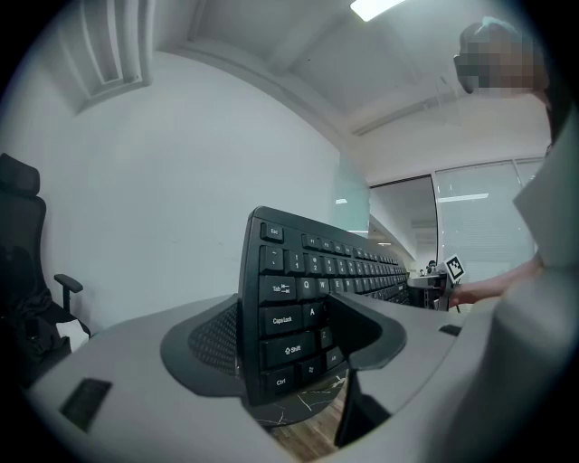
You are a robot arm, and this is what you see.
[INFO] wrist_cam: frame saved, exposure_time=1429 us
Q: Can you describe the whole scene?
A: A wide-angle view looks past a gripper holding a black keyboard in a bright room with white walls and a ceiling light. A black office chair stands on the left, and a person whose face is blurred is on the right. Glass panels can be seen in the background.
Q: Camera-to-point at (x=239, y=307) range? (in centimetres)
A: It's 8.9cm away.
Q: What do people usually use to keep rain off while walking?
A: An umbrella
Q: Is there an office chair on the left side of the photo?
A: Yes, a black office chair is on the left.
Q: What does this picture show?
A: A black computer keyboard is held up on its side between dark gripper jaws in a white-walled room.
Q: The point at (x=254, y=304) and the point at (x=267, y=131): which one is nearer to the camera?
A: The point at (x=254, y=304) is the nearer one.
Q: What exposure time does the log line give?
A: The exposure time is 1429 us.
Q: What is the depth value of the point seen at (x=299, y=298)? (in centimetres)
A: Around 10.1cm.
